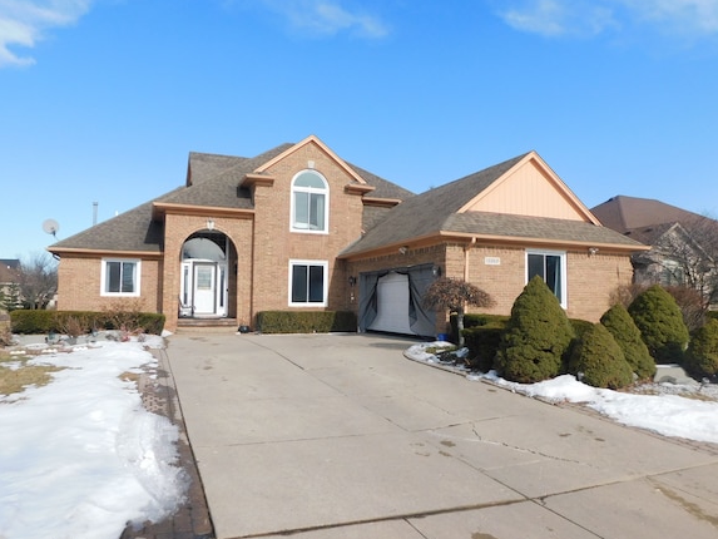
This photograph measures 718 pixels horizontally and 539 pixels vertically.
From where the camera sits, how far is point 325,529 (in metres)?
3.56

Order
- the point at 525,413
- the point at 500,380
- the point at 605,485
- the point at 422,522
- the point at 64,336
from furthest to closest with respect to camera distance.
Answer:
the point at 64,336 → the point at 500,380 → the point at 525,413 → the point at 605,485 → the point at 422,522

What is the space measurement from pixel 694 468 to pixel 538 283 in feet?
15.7

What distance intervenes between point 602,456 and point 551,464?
694 millimetres

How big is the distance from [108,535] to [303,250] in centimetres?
1724

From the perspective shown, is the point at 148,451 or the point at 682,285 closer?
the point at 148,451

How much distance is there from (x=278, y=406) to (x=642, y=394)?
5933 mm

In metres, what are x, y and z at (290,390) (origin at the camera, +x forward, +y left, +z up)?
(8.22, 1.14, -2.00)

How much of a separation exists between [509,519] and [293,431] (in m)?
2.87

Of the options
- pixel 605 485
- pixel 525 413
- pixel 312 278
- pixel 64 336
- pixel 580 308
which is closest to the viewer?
pixel 605 485

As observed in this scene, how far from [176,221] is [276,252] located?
3.96 metres

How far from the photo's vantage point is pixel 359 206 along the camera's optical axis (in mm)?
21474

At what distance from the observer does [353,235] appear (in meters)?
21.3

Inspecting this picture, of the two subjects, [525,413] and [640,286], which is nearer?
[525,413]

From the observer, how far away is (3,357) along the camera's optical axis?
10795mm

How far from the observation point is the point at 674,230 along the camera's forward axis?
2312 cm

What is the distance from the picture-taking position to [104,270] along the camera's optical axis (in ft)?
66.0

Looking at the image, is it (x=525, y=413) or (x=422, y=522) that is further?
(x=525, y=413)

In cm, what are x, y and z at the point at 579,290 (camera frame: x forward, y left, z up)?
(1730, -764, -72)

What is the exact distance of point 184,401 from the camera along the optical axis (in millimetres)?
7262

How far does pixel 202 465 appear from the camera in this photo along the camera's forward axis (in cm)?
473

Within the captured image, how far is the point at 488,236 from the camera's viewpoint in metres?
15.4

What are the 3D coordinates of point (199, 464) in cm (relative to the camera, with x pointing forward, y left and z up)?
(476, 153, -187)
